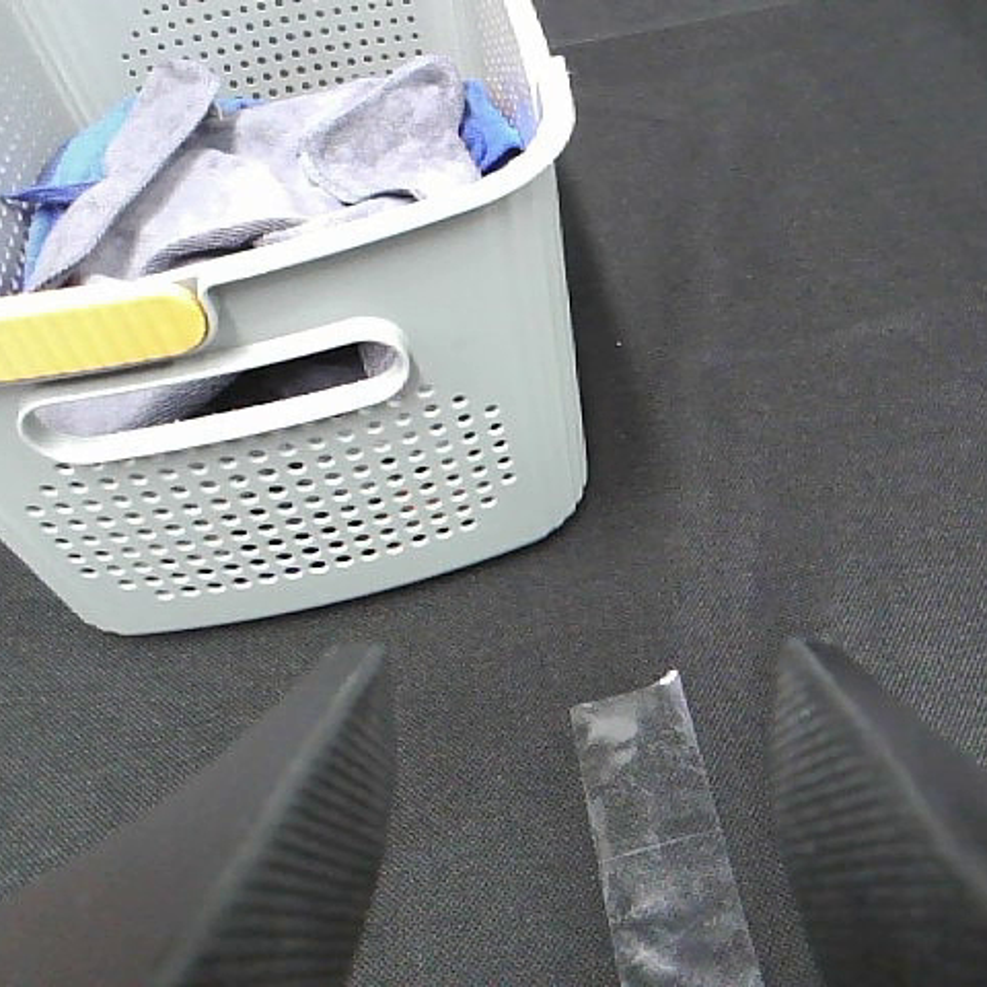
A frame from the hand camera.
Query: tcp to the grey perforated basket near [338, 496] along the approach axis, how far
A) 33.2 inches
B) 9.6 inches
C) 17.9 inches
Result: B
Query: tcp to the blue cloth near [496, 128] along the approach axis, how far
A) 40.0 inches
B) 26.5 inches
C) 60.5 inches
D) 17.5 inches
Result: D
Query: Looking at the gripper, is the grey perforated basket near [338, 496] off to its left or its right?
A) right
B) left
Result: B
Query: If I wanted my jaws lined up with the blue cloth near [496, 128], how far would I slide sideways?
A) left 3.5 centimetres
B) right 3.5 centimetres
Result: A
